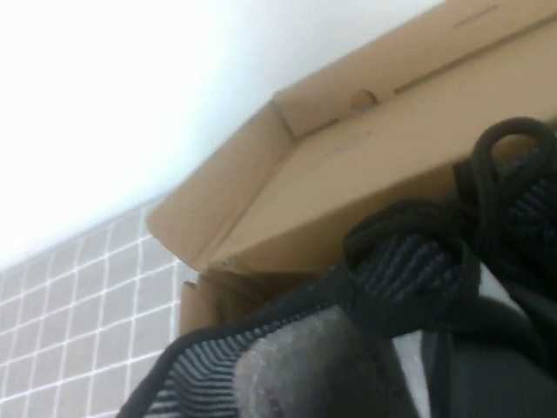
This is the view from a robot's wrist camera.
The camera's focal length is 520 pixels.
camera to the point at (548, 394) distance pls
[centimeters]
7.0 centimeters.
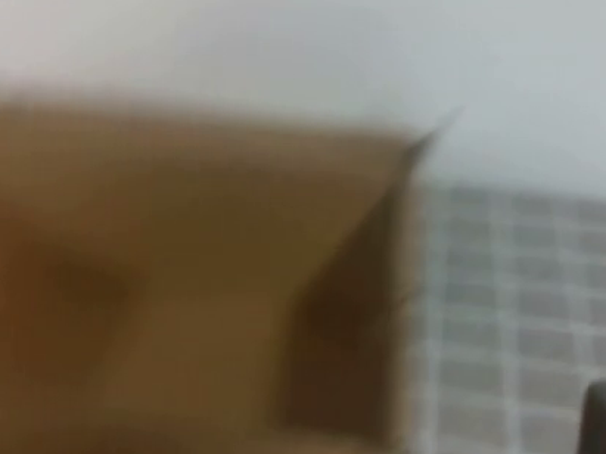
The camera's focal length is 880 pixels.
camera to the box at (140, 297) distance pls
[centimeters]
55.8 centimeters.
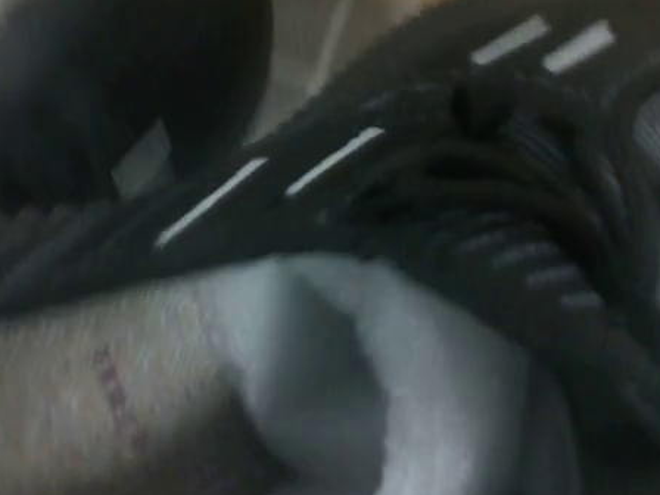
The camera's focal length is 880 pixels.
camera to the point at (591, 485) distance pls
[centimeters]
8.3 centimeters.
